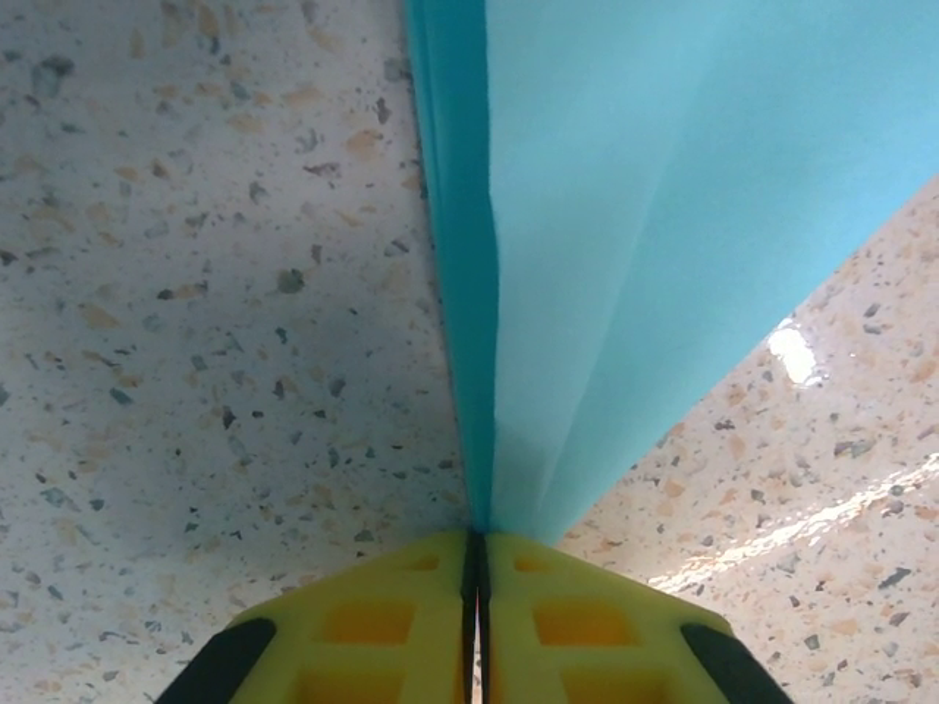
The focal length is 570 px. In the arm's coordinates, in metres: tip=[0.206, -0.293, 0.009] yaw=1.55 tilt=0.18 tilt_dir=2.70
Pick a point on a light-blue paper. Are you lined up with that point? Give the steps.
Light-blue paper: at (653, 172)
Spot straight below the gripper: (477, 560)
Error right in the image: about 0.025 m
Error up in the image: about 0.061 m
Image right, in the arm's axes = (cos(yaw), sin(yaw)) = (cos(1.55), sin(1.55)) = (0.021, 1.000)
Image up, in the arm's axes = (-sin(yaw), cos(yaw)) = (-1.000, 0.021)
Move = error right * image right + error up * image up = 0.025 * (0.021, 1.000) + 0.061 * (-1.000, 0.021) = (-0.060, 0.026) m
New position = tip + move = (0.206, -0.293) + (-0.060, 0.026) = (0.146, -0.267) m
Distance to move = sqrt((-0.060)^2 + 0.026^2) = 0.065 m
Lined up (within 0.02 m)? 0.065 >= 0.02, so no
